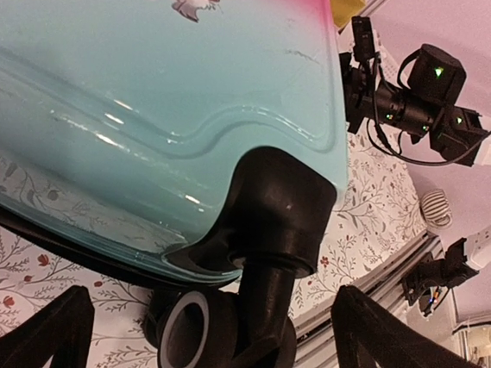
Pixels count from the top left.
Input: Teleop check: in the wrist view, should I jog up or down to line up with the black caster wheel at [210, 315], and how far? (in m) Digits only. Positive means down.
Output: +0.023
